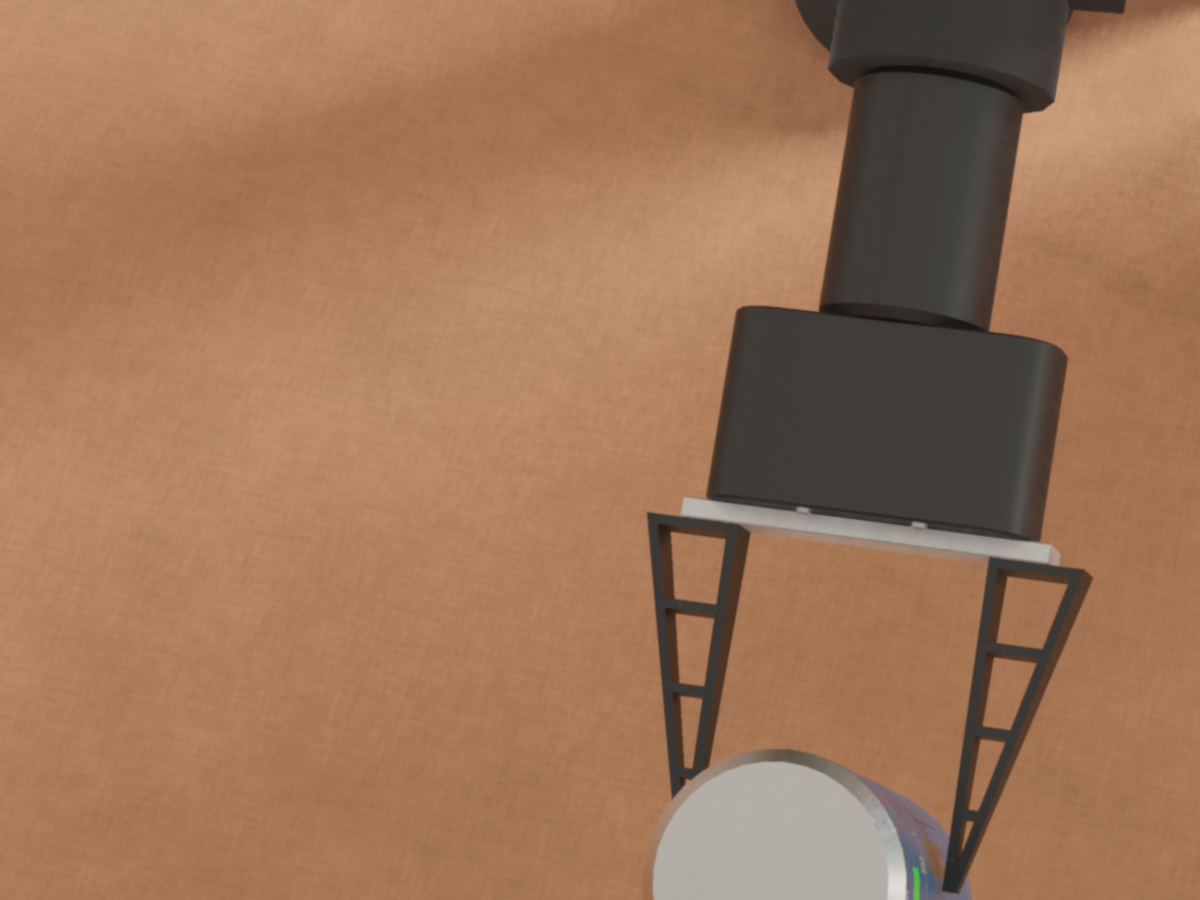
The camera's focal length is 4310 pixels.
Is the spot at pixel (378, 691) at less than 2 meters from the camera?
Yep
Distance from camera: which is greater, the spot at pixel (221, 76) or the spot at pixel (984, 409)?
The spot at pixel (221, 76)
How far from the spot at pixel (978, 491) is the spot at pixel (221, 76)?
0.57 meters
depth from camera for the spot at pixel (1039, 349)
1.22 meters
